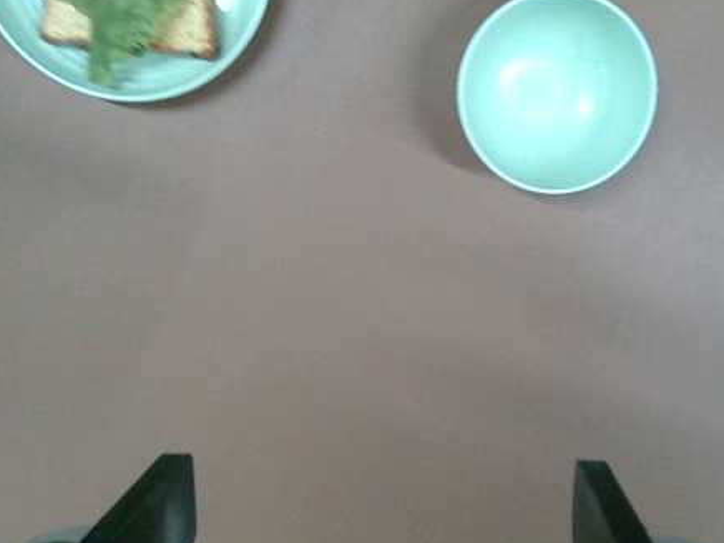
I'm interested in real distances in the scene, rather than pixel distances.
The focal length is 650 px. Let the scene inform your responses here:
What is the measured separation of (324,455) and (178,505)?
1.321 ft

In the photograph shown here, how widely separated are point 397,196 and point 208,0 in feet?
0.624

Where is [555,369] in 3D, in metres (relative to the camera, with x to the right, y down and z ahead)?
(0.159, 0.080, 0.518)

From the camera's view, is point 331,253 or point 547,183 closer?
point 547,183

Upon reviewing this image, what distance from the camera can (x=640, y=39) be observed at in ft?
1.348

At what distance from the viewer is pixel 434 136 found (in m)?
0.481

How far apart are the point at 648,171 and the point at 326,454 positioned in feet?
1.130

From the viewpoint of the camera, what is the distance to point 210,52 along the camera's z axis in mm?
451

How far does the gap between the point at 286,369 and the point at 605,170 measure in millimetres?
287

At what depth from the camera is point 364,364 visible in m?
0.521

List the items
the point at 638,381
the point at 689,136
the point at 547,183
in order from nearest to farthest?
the point at 547,183
the point at 689,136
the point at 638,381

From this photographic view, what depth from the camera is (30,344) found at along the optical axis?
1.724 feet

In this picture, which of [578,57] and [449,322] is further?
[449,322]

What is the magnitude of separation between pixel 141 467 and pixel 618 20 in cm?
49.8

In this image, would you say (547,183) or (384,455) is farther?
(384,455)

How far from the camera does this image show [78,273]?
0.512m

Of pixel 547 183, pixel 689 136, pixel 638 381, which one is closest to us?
pixel 547 183

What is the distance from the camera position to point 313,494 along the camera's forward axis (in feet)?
1.792

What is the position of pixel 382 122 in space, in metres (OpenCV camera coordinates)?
(0.016, -0.112, 0.480)

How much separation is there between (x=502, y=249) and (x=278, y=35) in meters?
0.232

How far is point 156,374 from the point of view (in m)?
0.528

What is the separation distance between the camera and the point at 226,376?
0.526 meters

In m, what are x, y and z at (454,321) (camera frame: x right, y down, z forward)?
(0.074, 0.040, 0.511)
